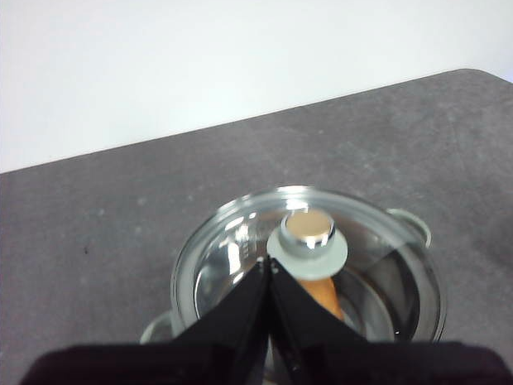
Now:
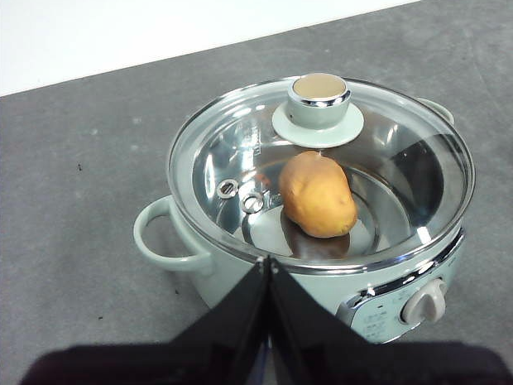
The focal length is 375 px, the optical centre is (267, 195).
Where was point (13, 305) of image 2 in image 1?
out of view
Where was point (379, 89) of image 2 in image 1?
[364, 203]
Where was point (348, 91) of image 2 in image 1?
[334, 229]
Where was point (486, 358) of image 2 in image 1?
on the gripper
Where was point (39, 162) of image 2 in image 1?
[47, 244]
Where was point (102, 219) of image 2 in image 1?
[105, 308]
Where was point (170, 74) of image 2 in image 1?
[175, 152]
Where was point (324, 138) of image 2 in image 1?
[314, 270]
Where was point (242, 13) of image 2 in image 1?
[243, 96]
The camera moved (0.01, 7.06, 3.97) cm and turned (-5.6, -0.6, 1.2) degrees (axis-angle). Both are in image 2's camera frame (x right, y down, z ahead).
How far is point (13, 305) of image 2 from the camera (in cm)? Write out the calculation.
Match in image 1: out of view, so can't triangulate
Estimated depth ~ 37.6 cm
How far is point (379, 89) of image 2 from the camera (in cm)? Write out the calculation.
Match in image 1: (364, 203)
Lens distortion: small
Corrected for the turn = (364, 203) rotated by (5.6, 0.6, -1.2) degrees = (368, 164)
Disparity in y = 164 - 89 = 75 px
Pixels from centre = 164 - 195 = -31 px
Depth = (focal length * move down - pixels from centre * move ahead) / disparity = (375 * 7.06 - (-31) * 3.97) / 75 = (2647.5 - (-123.07)) / 75 = 2770.57 / 75 = 36.9 cm
